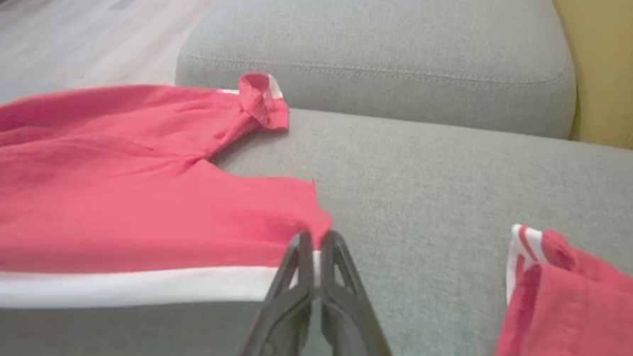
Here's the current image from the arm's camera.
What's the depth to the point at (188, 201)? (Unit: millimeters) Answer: 201
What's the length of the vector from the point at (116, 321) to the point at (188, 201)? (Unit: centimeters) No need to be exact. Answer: 8
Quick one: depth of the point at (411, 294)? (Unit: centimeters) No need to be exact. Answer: 19
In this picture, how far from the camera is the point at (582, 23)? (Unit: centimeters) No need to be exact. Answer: 49
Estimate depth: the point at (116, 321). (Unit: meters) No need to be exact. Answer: 0.19
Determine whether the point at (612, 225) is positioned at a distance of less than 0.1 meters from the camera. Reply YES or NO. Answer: NO
